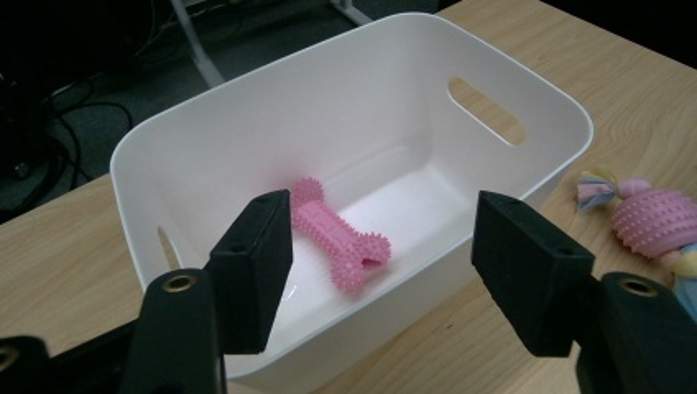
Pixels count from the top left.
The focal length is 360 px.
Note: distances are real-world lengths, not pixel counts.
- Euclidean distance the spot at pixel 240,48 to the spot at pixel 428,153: 158 cm
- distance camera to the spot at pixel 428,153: 37 cm
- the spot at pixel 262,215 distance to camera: 9 cm
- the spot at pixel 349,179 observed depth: 37 cm
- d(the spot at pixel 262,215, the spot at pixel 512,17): 59 cm
